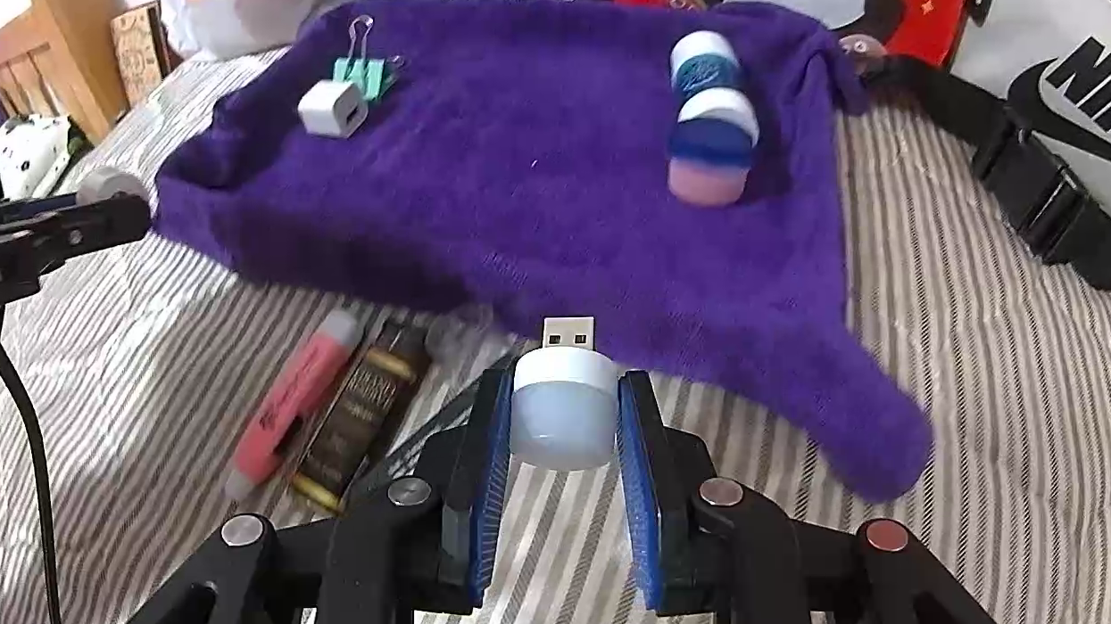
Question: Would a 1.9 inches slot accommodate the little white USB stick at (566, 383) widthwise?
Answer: yes

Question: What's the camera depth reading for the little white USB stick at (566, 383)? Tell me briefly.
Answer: The distance from the camera to the little white USB stick at (566, 383) is 4.3 inches.

